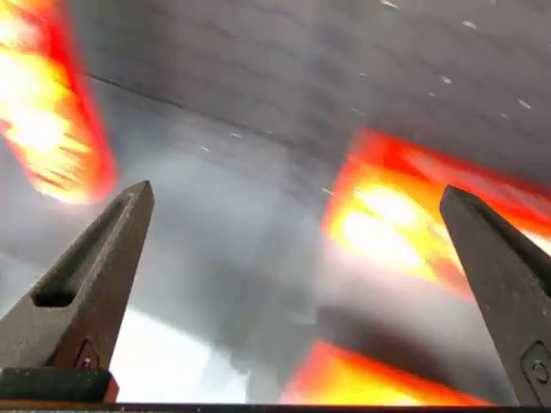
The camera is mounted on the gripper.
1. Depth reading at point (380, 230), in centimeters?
Its depth is about 32 centimeters.
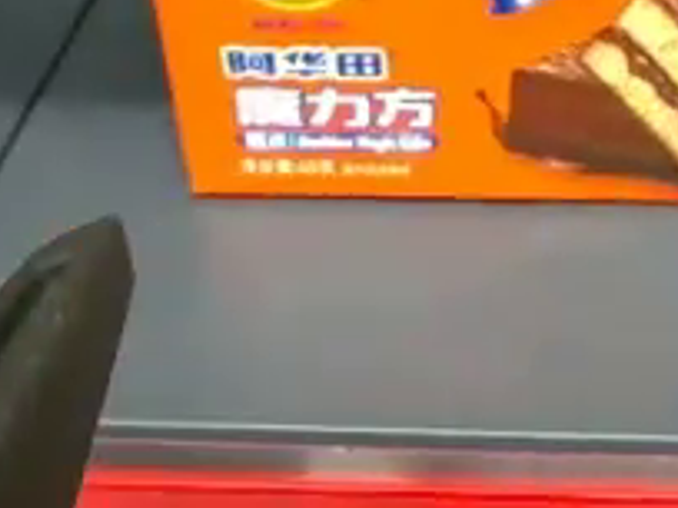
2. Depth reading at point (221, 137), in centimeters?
Its depth is about 28 centimeters.
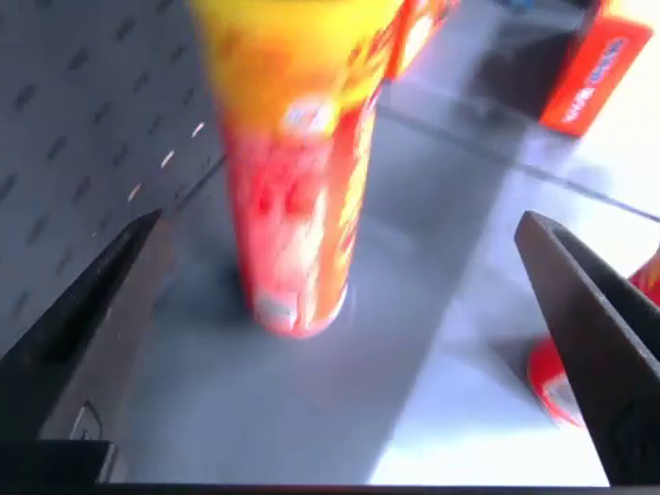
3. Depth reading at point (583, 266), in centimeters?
Its depth is about 11 centimeters.
